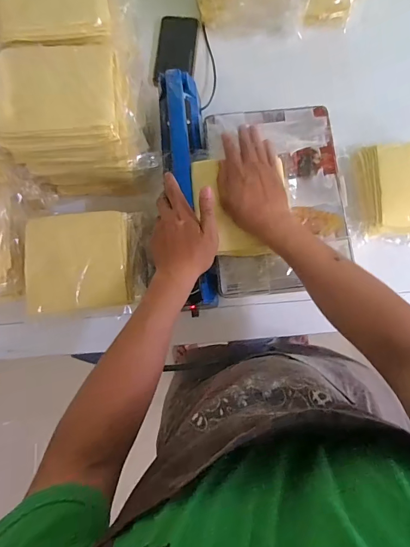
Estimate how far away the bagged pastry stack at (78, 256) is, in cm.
49.2
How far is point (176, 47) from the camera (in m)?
0.67
